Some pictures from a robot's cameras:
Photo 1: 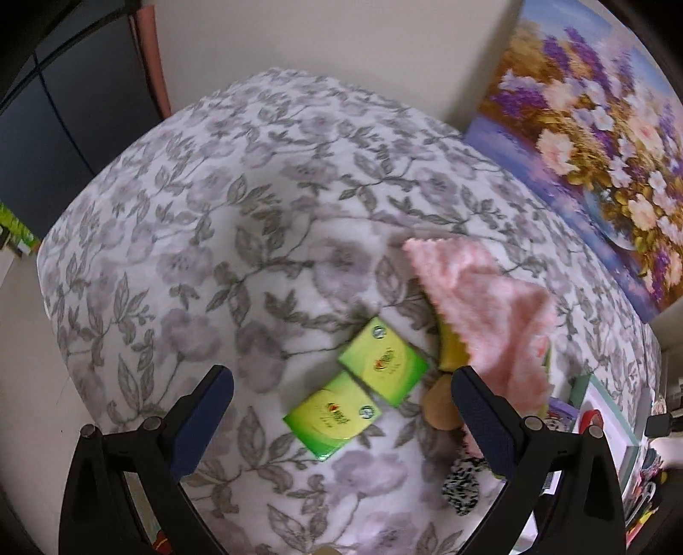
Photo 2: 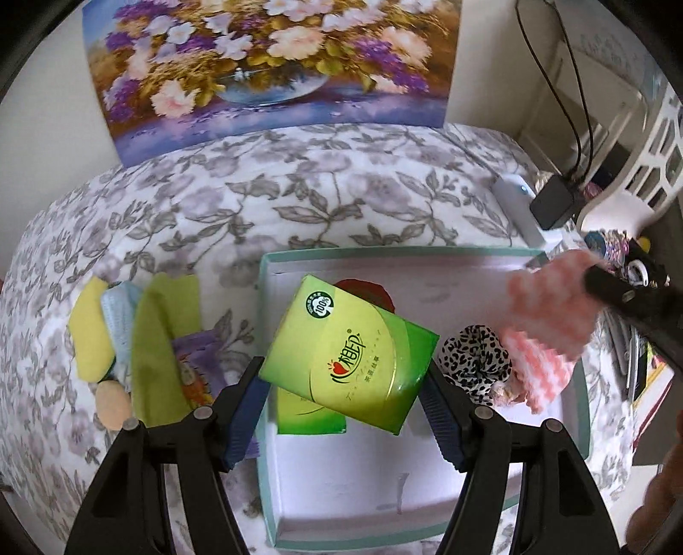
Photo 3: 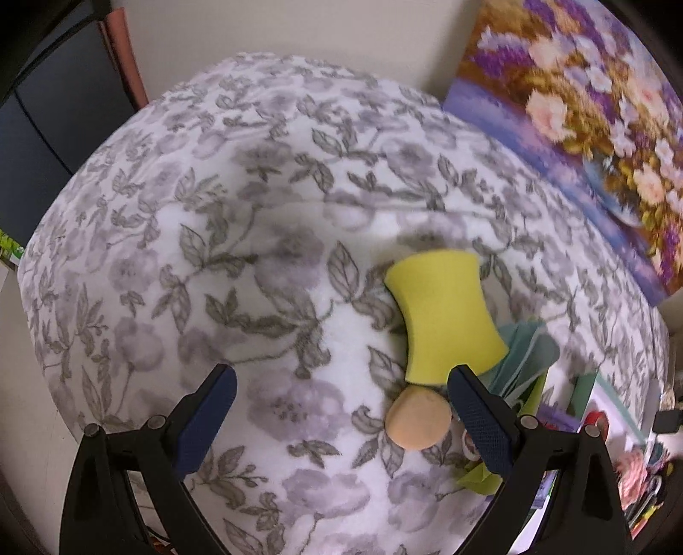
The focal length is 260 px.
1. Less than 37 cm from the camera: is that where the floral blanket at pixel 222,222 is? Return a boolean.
true
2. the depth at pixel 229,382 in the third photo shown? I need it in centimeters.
10.2 cm
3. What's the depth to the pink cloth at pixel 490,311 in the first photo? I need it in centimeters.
18.6 cm
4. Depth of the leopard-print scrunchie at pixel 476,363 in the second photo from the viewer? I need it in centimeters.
16.4 cm
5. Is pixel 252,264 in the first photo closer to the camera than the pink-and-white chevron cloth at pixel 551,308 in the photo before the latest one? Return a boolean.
false
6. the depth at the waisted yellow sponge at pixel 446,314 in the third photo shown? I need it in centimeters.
17.4 cm
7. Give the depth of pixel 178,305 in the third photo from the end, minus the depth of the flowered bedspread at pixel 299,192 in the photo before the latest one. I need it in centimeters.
-5.3 cm
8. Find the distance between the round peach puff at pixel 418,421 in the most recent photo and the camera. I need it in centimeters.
17.0 cm
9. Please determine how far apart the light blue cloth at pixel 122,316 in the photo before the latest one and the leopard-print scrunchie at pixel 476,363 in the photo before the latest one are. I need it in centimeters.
27.6 cm
